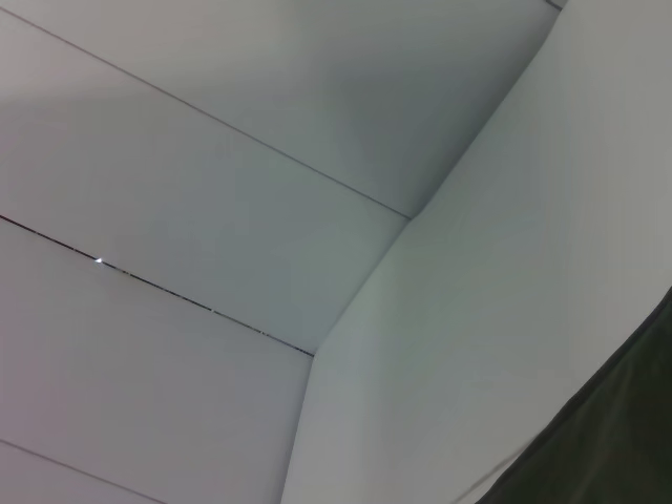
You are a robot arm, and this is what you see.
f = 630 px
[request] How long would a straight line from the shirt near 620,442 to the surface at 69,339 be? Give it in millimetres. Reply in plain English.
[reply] They're about 927 millimetres apart.
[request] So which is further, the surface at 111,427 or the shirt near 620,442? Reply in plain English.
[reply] I'd go with the surface at 111,427.
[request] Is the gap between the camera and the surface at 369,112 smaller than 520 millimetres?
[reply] nope
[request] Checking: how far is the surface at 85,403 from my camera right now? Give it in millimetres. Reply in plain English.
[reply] It's about 1034 millimetres away.
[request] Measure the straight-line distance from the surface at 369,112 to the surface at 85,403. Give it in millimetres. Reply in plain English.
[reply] The distance is about 650 millimetres.
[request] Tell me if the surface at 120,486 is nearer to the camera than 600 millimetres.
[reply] nope
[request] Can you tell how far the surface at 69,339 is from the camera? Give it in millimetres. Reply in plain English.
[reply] Maybe 1077 millimetres.
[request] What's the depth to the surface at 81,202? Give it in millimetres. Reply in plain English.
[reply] About 1098 millimetres.
